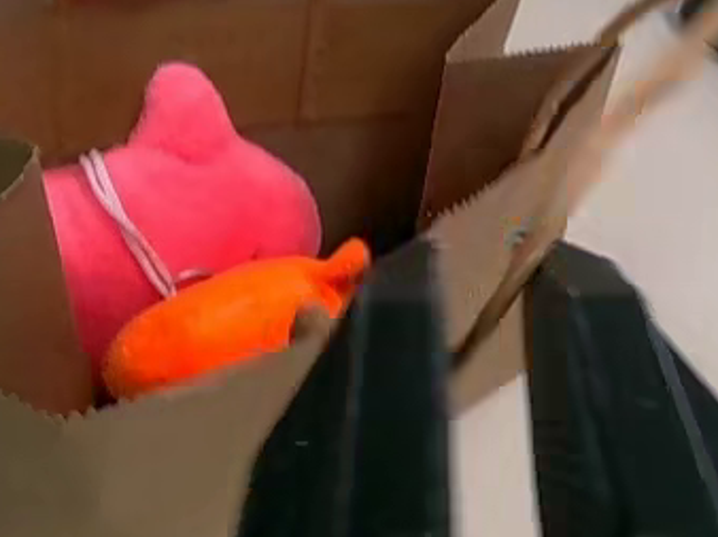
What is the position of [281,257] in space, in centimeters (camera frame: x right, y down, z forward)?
(-2.5, -0.4, 27.5)

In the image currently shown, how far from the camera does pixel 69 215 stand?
0.807 ft

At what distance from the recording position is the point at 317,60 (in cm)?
29.4

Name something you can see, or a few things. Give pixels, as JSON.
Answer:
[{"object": "twine", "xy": [602, 132]}]

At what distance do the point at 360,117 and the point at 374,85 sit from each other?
0.014 meters

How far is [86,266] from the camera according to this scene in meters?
0.250

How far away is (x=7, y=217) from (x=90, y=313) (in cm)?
9.2

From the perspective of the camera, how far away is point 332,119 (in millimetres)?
312

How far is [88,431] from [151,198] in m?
0.112

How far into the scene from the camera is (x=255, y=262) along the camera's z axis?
0.865 feet

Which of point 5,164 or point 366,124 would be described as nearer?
point 5,164

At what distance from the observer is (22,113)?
25.5 centimetres

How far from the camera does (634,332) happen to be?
7.4 centimetres

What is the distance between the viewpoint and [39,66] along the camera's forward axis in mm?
250

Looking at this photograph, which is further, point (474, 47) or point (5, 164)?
point (474, 47)

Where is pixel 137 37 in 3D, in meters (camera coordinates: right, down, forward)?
(-0.069, -0.072, 0.262)
